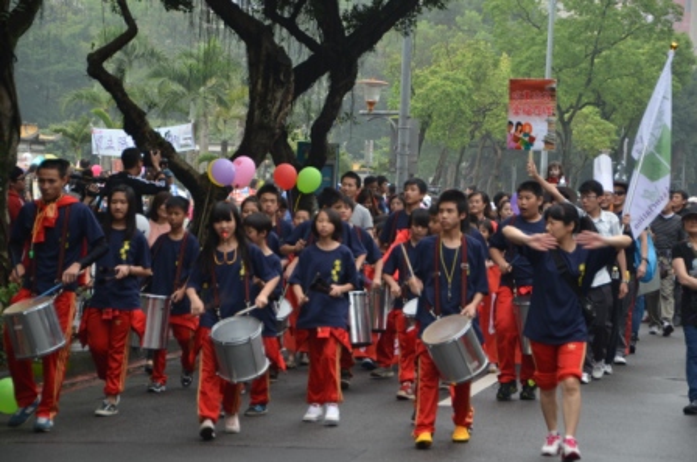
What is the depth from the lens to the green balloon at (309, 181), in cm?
1804.7
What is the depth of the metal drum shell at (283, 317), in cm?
1258.2
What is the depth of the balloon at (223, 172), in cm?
1660.9
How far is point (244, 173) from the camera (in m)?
16.891
